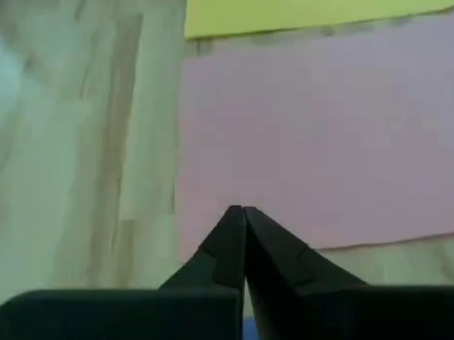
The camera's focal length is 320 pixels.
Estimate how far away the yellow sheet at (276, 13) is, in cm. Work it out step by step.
Physical span ~ 27.1 cm
Opposite edges: (187, 13), (418, 13)
Span in pixels = 418 - 187 = 231 px
Depth = focal length * physical span / span in pixels = 320 * 27.1 / 231 = 37.5 cm
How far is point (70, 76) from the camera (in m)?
0.376
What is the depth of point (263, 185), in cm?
24.9
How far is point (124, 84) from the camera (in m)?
0.351
